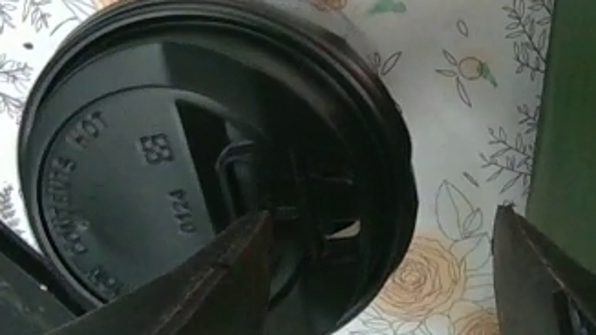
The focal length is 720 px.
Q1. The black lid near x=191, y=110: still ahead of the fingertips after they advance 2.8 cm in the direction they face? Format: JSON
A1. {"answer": false}

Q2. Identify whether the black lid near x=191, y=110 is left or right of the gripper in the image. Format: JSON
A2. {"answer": "left"}

